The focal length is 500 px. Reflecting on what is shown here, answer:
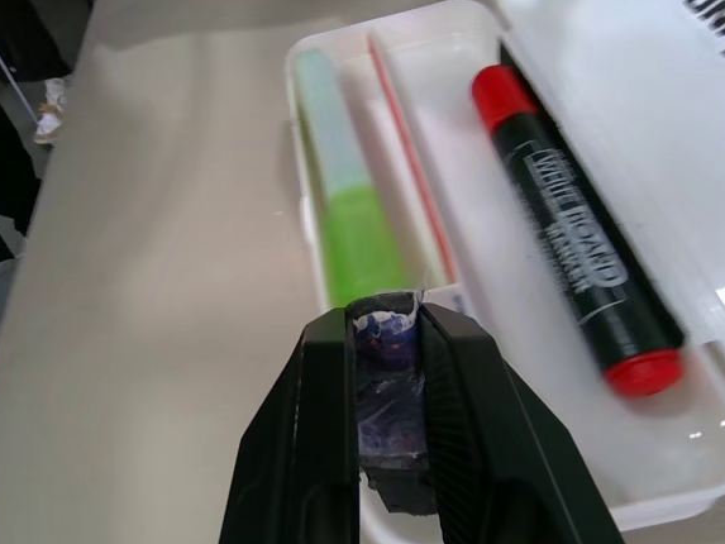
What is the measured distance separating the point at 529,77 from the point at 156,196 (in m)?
0.15

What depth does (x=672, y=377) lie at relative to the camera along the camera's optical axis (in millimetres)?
117

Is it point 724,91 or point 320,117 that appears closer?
point 724,91

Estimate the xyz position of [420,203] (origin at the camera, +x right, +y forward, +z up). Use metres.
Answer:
(0.020, 0.172, 0.024)

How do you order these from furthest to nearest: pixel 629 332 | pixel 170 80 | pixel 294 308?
pixel 170 80
pixel 294 308
pixel 629 332

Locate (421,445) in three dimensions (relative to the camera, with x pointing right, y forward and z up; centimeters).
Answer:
(1.0, 8.5, -3.0)

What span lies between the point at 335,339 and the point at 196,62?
0.736ft

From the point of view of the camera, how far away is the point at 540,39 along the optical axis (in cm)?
18.4

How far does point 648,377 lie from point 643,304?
0.057 feet

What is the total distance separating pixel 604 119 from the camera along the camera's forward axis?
0.16m

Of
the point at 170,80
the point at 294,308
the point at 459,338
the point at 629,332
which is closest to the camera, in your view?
the point at 459,338

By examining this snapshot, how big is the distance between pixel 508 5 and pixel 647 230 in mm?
110

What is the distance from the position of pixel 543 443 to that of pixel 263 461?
0.116 ft

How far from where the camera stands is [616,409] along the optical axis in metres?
0.13

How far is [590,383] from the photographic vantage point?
132 mm

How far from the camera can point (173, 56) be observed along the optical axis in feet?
0.85

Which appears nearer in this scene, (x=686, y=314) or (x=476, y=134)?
(x=686, y=314)

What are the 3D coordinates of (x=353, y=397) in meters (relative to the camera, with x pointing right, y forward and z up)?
(-0.001, 0.067, -0.017)

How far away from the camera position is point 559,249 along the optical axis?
5.41 inches

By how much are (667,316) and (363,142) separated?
0.12 m

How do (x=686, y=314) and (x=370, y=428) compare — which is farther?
(x=686, y=314)

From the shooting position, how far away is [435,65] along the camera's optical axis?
8.15 inches

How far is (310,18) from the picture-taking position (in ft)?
0.83
